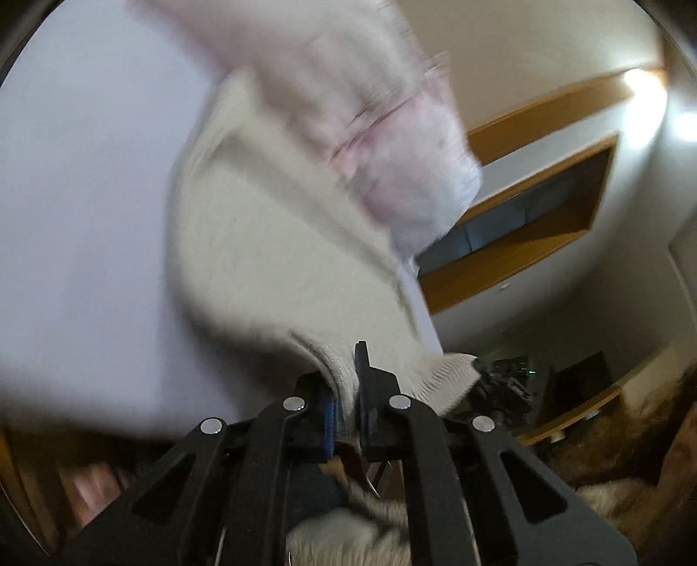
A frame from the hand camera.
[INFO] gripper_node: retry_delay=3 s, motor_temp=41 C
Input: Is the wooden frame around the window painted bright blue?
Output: No, the window's frame is a brown wood colour.
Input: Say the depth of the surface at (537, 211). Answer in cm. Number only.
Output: 152.5
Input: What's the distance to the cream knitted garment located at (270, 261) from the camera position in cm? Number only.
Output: 19.5
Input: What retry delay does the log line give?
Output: The retry delay is 3 s.
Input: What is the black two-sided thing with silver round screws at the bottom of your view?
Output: It is my gripper.
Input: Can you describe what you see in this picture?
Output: A black gripper is at a cream-coloured garment lying on a pale surface, with soft pink and white fabric items behind it and a wood-framed window in the room beyond.
